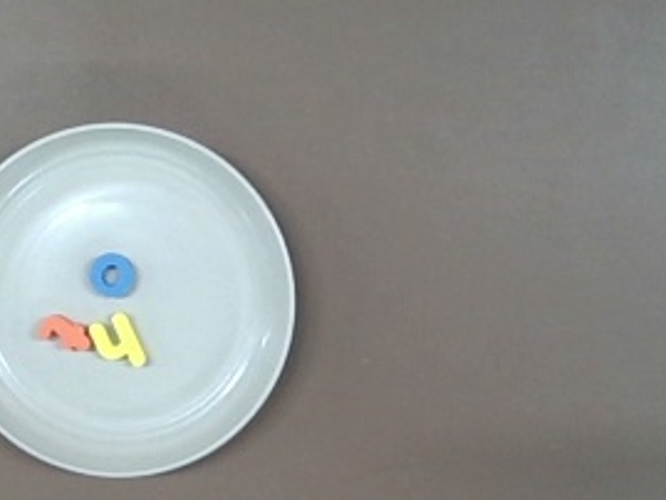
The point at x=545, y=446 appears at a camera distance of 58.3 cm.
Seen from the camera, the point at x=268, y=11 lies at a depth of 55.6 cm.
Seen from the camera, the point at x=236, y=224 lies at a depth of 54.7 cm.
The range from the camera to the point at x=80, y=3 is 54.4 cm.
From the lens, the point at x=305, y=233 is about 56.3 cm away.
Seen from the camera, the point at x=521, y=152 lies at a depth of 57.6 cm.
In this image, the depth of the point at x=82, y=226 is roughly 54.2 cm.
